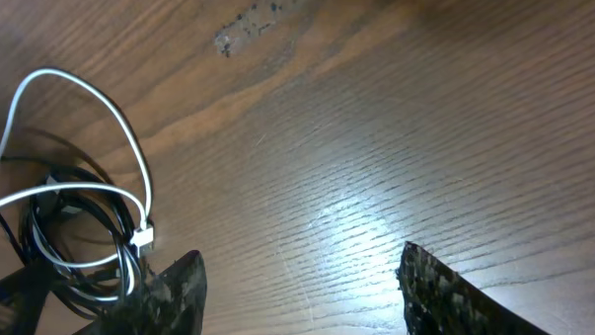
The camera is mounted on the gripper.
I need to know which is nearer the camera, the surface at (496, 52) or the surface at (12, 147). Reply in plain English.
The surface at (496, 52) is nearer the lens.
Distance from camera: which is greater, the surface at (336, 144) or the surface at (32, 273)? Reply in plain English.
The surface at (32, 273) is the farther one.
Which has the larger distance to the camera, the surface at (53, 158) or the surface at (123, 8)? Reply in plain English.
The more distant is the surface at (53, 158).
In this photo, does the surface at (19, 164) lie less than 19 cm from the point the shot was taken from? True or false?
false
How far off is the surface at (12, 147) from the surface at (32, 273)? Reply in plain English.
approx 11.4 cm
